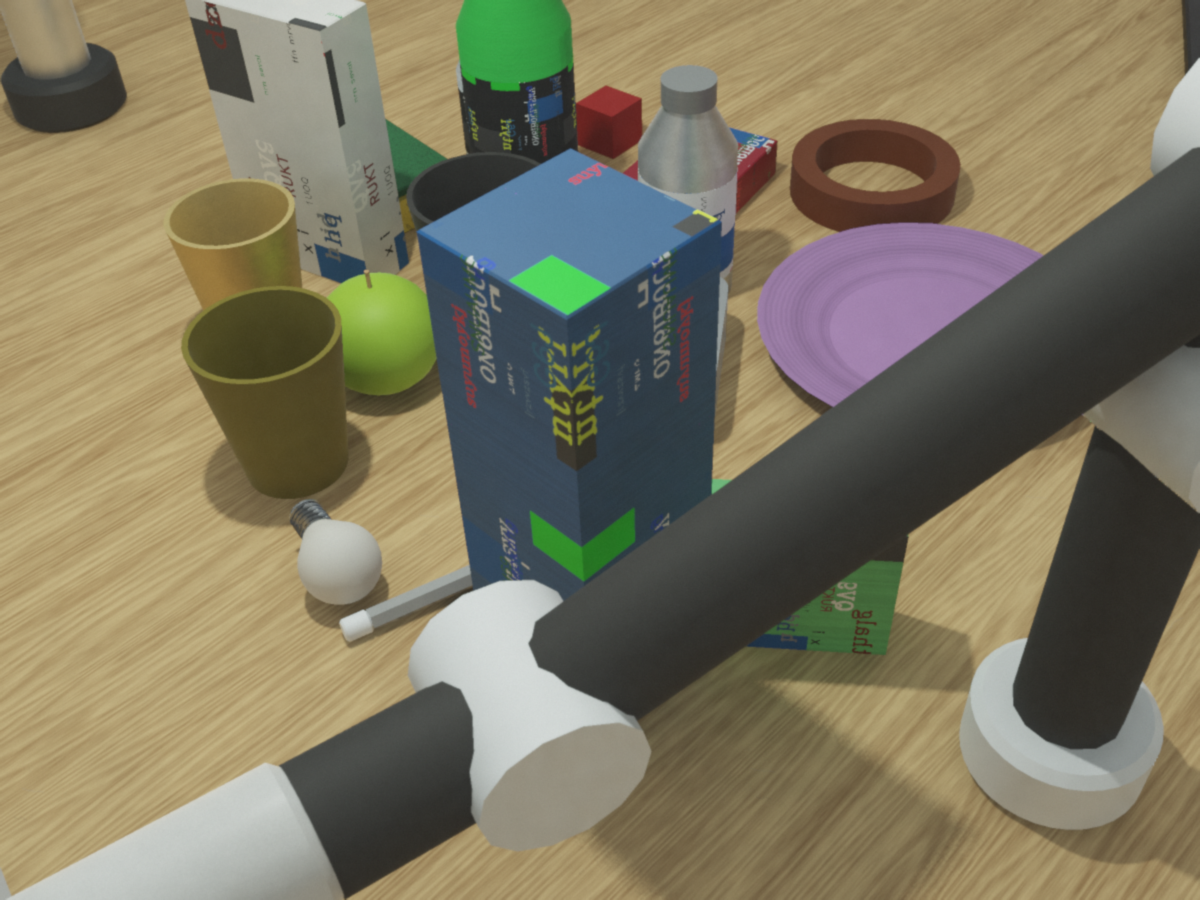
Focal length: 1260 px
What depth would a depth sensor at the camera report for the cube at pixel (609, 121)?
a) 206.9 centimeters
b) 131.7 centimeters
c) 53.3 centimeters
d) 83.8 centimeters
d
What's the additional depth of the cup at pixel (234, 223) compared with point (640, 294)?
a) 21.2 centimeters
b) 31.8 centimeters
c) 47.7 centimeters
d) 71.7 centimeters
b
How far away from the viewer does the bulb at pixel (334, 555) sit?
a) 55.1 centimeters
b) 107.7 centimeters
a
